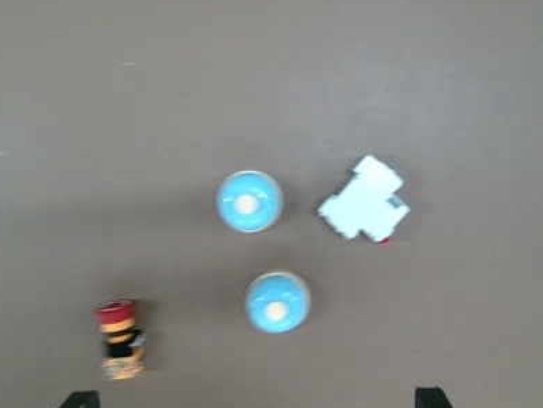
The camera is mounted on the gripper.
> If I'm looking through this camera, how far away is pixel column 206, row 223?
Around 0.569 m.
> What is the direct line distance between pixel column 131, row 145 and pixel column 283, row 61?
Around 0.181 m.
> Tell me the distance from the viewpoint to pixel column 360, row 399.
Around 0.576 m.
